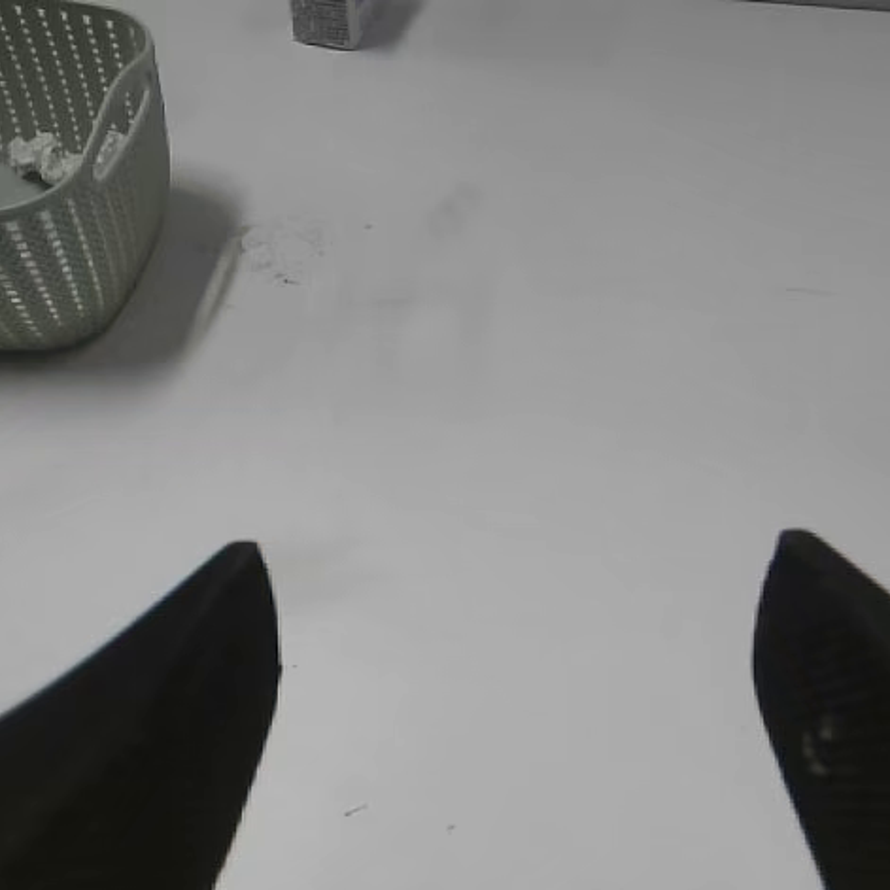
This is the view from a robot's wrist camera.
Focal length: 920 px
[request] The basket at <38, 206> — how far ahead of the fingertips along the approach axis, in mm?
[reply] 234
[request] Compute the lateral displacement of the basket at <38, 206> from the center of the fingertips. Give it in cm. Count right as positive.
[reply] -16.5
